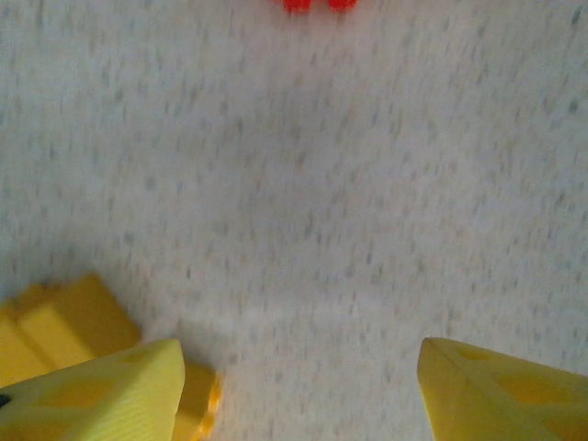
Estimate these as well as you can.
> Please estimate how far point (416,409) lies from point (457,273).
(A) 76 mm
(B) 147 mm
A
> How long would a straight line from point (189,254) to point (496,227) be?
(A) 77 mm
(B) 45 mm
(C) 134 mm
C
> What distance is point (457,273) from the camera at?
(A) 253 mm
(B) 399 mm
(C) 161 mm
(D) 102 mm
C
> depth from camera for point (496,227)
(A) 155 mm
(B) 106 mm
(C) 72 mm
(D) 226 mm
A
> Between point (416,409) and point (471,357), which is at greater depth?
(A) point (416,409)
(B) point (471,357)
A
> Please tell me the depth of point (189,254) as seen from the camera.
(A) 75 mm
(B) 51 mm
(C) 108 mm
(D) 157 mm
D
